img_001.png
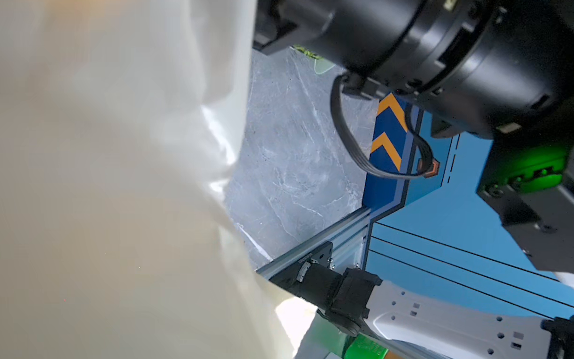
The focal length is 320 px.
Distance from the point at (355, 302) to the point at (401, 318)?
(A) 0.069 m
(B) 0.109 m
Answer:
A
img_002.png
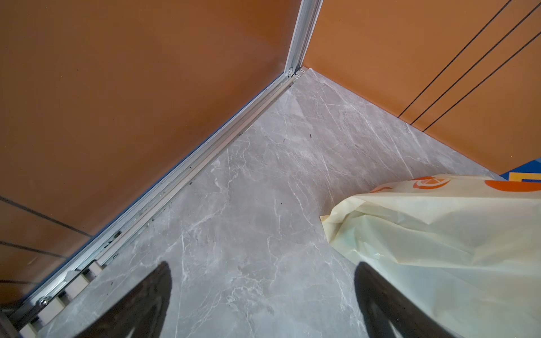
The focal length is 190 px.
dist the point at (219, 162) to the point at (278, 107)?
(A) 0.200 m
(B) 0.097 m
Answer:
A
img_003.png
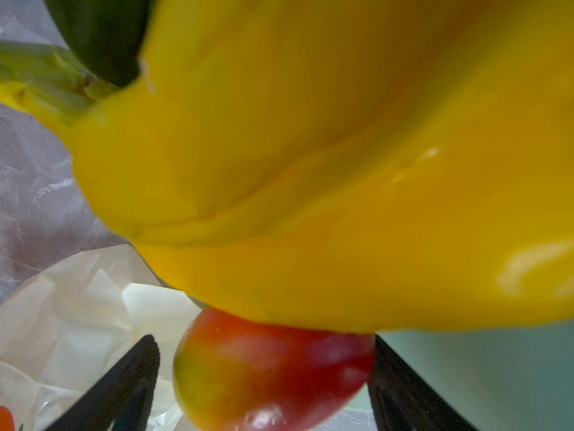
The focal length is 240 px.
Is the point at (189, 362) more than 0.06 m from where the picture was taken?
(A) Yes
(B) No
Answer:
A
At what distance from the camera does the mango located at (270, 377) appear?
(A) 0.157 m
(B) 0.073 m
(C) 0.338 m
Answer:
B
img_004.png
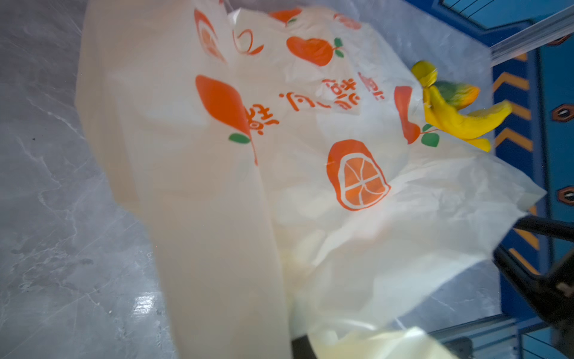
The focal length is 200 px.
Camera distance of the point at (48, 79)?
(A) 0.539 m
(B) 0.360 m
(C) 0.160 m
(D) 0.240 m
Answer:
D
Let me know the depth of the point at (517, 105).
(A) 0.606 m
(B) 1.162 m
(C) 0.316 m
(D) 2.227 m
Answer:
A
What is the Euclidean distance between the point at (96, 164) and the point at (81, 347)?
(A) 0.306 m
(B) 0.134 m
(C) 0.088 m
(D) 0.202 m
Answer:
D
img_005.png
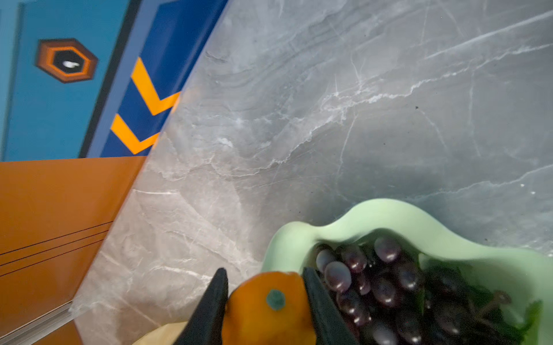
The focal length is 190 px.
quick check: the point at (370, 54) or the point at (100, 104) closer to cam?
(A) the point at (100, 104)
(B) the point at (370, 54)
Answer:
B
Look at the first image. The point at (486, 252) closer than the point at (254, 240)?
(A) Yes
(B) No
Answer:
B
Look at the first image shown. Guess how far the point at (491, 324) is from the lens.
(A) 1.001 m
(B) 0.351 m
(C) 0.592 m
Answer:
B
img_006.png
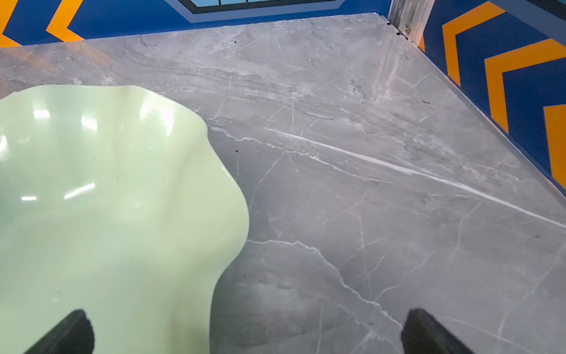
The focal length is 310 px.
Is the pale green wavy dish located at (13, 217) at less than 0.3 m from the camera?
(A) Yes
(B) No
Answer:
A
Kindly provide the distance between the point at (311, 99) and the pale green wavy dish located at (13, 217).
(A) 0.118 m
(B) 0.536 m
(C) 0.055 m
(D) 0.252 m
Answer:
D
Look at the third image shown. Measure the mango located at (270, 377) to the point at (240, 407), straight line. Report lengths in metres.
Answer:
0.012 m
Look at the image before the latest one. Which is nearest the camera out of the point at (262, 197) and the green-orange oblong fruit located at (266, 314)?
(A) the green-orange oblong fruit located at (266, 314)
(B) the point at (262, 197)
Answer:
A
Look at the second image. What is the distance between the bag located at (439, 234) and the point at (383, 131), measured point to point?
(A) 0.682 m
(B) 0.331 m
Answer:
B
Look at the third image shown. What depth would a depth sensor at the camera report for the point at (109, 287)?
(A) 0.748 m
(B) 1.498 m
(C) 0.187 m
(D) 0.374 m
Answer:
C
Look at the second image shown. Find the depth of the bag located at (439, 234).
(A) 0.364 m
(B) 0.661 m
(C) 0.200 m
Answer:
C
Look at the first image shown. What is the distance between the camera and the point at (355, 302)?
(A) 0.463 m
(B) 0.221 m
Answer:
A
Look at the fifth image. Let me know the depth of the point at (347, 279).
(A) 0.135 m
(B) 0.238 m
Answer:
A
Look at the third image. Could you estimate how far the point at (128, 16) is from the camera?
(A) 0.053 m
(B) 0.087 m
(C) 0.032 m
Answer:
A
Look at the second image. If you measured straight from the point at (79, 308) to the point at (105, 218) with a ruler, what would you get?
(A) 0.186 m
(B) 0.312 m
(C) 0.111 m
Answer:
C
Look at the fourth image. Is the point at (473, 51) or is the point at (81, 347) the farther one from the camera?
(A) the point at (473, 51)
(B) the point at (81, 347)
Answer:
A
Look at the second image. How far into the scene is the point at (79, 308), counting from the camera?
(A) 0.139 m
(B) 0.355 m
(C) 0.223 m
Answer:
C
